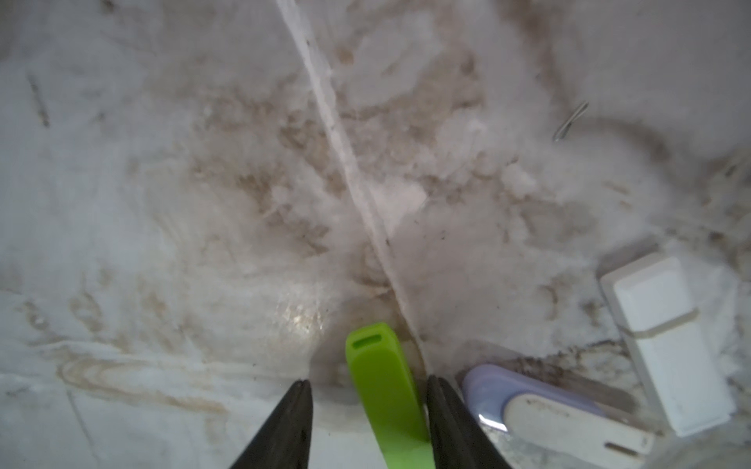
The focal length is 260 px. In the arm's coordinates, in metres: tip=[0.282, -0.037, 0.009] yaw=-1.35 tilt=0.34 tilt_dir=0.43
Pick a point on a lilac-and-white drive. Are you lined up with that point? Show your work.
Lilac-and-white drive: pixel (548, 409)
Going straight down, the gripper lands at: (371, 392)
Gap right in the picture ≈ 0.055 m
Gap up in the picture ≈ 0.004 m
Picture right, in the arm's axes = (cos(yaw), sin(yaw)) = (cos(-1.35), sin(-1.35)) = (0.219, -0.976)
Picture up, in the arm's axes = (-sin(yaw), cos(yaw)) = (0.976, 0.219)
Move = gap right × picture right + gap up × picture up = 0.055 × (0.219, -0.976) + 0.004 × (0.976, 0.219) = (0.016, -0.053) m
Goal = tip + move = (0.282, -0.037) + (0.016, -0.053) = (0.298, -0.090) m
Length of the move = √(0.016² + (-0.053)²) = 0.055 m
Lined up (within 0.02 m)? 0.055 ≥ 0.02, so no
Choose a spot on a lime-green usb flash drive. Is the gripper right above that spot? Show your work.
Lime-green usb flash drive: pixel (380, 378)
Going straight down, the gripper lands at: (371, 392)
Gap right in the picture ≈ 0.003 m
Gap up in the picture ≈ 0.011 m
Picture right, in the arm's axes = (cos(yaw), sin(yaw)) = (cos(-1.35), sin(-1.35)) = (0.219, -0.976)
Picture up, in the arm's axes = (-sin(yaw), cos(yaw)) = (0.976, 0.219)
Move = gap right × picture right + gap up × picture up = 0.003 × (0.219, -0.976) + 0.011 × (0.976, 0.219) = (0.011, -0.001) m
Goal = tip + move = (0.282, -0.037) + (0.011, -0.001) = (0.293, -0.038) m
Length of the move = √(0.011² + (-0.001)²) = 0.011 m
Lined up (within 0.02 m)? 0.011 < 0.02, so yes
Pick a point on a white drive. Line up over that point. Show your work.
White drive: pixel (665, 337)
Going straight down, the gripper lands at: (371, 392)
Gap right in the picture ≈ 0.086 m
Gap up in the picture ≈ 0.027 m
Picture right, in the arm's axes = (cos(yaw), sin(yaw)) = (cos(-1.35), sin(-1.35)) = (0.219, -0.976)
Picture up, in the arm's axes = (-sin(yaw), cos(yaw)) = (0.976, 0.219)
Move = gap right × picture right + gap up × picture up = 0.086 × (0.219, -0.976) + 0.027 × (0.976, 0.219) = (0.045, -0.078) m
Goal = tip + move = (0.282, -0.037) + (0.045, -0.078) = (0.327, -0.115) m
Length of the move = √(0.045² + (-0.078)²) = 0.090 m
Already lined up (within 0.02 m)? 0.090 ≥ 0.02, so no
